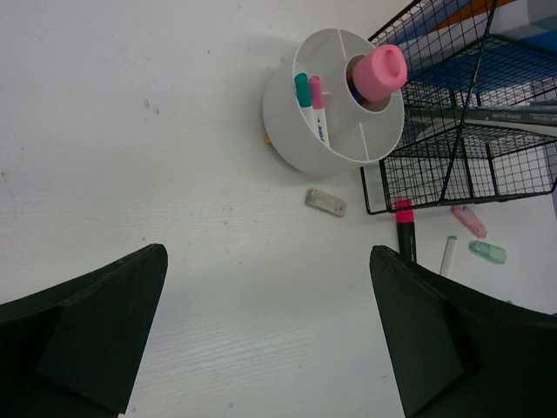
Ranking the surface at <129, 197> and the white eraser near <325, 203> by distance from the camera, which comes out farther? the white eraser near <325, 203>
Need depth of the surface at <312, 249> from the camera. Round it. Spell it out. forty-one centimetres
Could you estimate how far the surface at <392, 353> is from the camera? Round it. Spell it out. twelve centimetres
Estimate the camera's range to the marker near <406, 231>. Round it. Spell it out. forty-eight centimetres
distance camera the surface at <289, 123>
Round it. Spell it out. thirty-four centimetres
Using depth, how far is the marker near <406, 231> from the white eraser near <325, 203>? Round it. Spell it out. fourteen centimetres
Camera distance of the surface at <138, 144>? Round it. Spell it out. thirty-four centimetres
